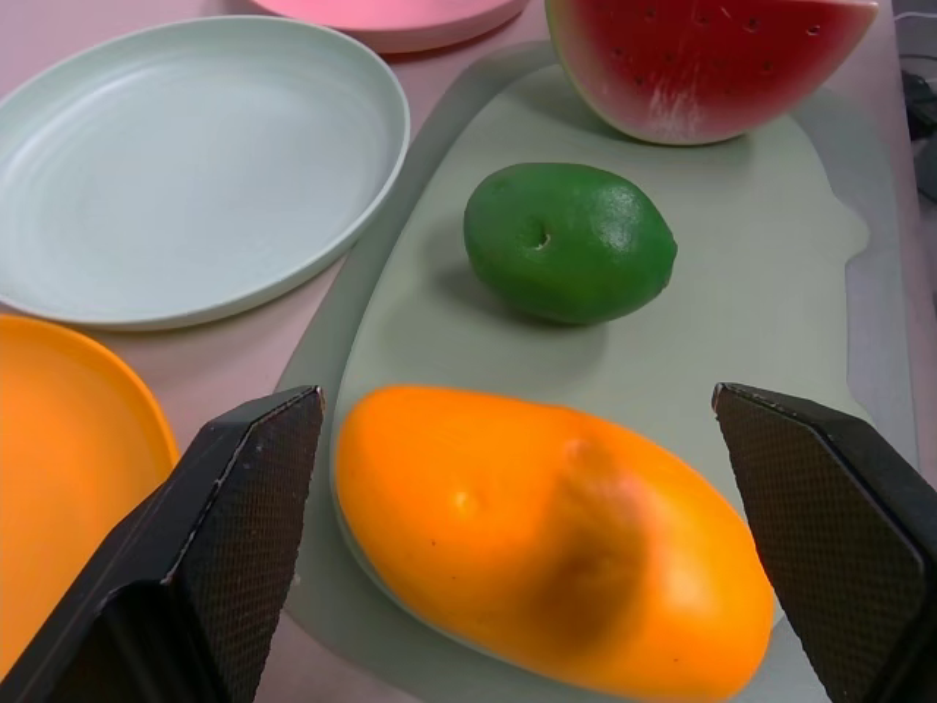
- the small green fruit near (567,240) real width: 6.2 centimeters
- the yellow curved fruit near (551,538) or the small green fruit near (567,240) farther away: the small green fruit
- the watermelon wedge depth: 22.9 centimeters
